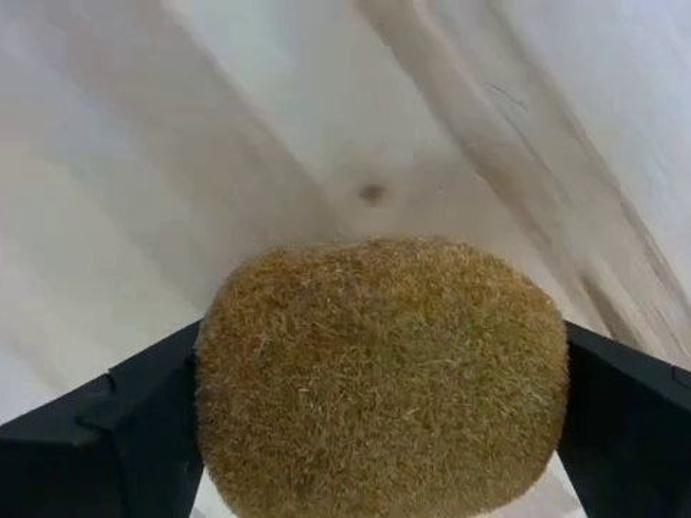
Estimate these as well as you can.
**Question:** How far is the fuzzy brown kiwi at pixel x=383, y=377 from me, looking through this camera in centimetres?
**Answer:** It's about 7.1 centimeters away.

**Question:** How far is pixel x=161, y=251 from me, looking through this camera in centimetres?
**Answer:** It's about 11.7 centimeters away.

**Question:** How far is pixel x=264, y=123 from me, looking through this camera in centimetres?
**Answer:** It's about 10.8 centimeters away.

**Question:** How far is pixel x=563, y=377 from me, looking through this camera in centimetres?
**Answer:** It's about 7.7 centimeters away.

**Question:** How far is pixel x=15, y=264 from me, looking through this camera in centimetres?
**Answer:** It's about 11.7 centimeters away.

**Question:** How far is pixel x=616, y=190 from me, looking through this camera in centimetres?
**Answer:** It's about 11.5 centimeters away.

